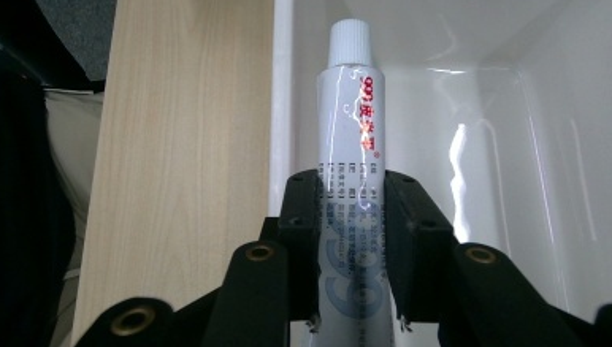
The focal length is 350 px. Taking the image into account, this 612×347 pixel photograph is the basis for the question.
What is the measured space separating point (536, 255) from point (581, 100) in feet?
0.343

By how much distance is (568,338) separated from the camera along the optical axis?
0.143ft

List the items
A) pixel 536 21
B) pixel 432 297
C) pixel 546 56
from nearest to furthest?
pixel 432 297 → pixel 536 21 → pixel 546 56

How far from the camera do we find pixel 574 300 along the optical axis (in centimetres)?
21.5

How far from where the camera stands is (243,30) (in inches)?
11.54

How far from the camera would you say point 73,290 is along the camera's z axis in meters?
0.344

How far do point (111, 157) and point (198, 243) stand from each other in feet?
0.326

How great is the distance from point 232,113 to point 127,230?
11.7 centimetres

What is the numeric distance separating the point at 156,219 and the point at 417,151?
0.198 meters

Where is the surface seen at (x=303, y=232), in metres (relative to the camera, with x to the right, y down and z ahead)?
(0.000, 0.011, 0.067)

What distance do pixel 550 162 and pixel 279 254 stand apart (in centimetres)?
24.8

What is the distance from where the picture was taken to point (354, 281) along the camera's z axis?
0.078m

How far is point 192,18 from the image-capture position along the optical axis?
0.298 meters

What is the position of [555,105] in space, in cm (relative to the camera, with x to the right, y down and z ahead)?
(17.3, -4.7, 23.2)

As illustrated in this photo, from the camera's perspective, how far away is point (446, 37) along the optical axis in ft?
0.740

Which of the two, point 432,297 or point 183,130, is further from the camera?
point 183,130

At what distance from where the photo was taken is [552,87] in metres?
0.233

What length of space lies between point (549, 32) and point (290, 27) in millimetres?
191

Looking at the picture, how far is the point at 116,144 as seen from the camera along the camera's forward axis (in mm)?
273

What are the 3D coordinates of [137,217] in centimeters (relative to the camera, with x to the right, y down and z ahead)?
(-12.5, 3.3, 25.7)

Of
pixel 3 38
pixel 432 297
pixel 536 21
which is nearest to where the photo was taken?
pixel 432 297

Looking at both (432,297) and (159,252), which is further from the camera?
(159,252)
